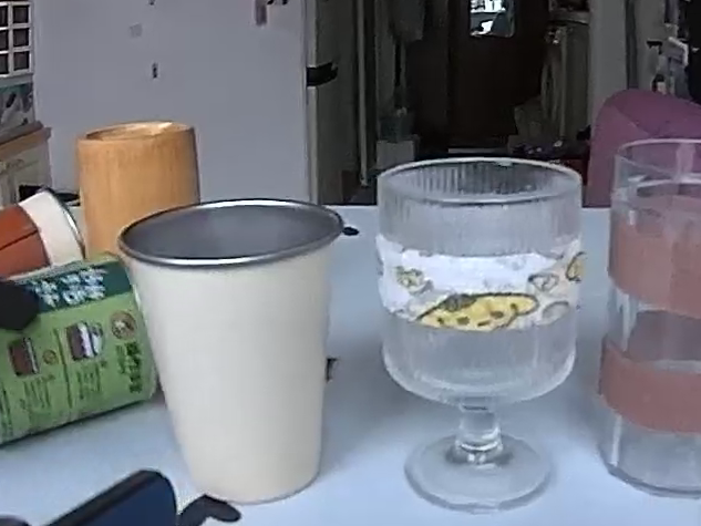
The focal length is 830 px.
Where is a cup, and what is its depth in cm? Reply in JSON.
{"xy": [230, 277], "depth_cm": 26.0}
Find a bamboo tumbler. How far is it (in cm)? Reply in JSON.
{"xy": [138, 172], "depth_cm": 40.0}
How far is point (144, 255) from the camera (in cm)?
26.4
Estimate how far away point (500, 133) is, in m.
4.762
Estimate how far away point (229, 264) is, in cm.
25.9
